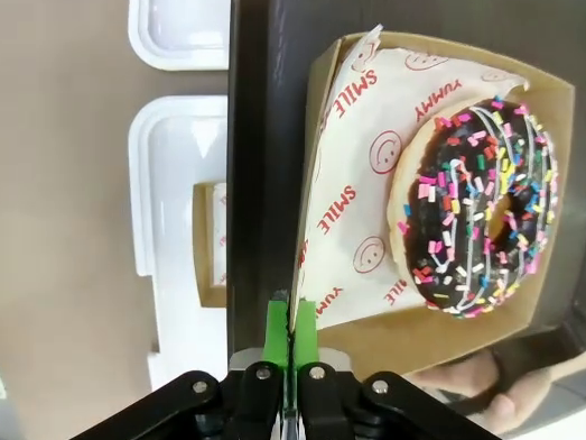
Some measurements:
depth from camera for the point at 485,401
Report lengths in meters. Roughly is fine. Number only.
0.23
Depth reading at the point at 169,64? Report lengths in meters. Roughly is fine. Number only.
0.35
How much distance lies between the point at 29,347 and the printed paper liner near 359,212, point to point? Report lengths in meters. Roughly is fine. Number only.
0.47
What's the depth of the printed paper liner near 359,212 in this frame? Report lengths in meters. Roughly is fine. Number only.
0.18
